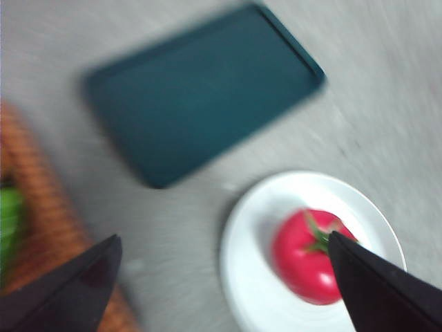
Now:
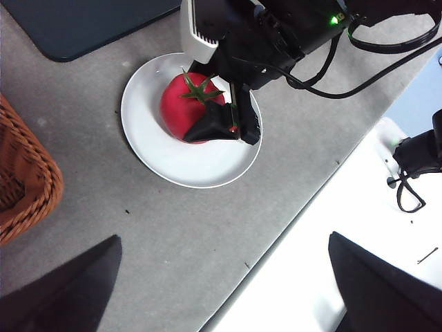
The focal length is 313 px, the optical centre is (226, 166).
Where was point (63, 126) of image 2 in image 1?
[157, 272]
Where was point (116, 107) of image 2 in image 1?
[216, 243]
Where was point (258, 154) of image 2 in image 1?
hidden
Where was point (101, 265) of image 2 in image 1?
on the gripper
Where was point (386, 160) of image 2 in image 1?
out of view
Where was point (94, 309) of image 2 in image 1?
on the gripper
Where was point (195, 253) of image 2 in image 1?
out of view
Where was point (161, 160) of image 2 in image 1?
[269, 319]
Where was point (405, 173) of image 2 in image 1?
out of view
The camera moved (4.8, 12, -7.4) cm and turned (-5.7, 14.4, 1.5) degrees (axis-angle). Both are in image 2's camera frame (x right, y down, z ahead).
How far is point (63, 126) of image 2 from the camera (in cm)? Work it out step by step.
In image 1: (157, 272)
Lens distortion: small
Without the rotation = (157, 272) rotated by (5.7, -14.4, -1.5) degrees = (74, 249)
Parallax in y = 249 - 126 = 123 px
Pixels from centre = 249 - 166 = 83 px
Depth = (focal length * move down - pixels from centre * move ahead) / parallax = (313 * 12 - 83 * (-7.4)) / 123 = (3756 - (-614.2)) / 123 = 4370.2 / 123 = 35.5 cm
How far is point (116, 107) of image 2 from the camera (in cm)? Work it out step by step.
In image 1: (216, 243)
Lens distortion: small
Without the rotation = (216, 243) rotated by (5.7, -14.4, -1.5) degrees = (138, 214)
Parallax in y = 214 - 107 = 107 px
Pixels from centre = 214 - 166 = 48 px
Depth = (focal length * move down - pixels from centre * move ahead) / parallax = (313 * 12 - 48 * (-7.4)) / 107 = (3756 - (-355.2)) / 107 = 4111.2 / 107 = 38.4 cm
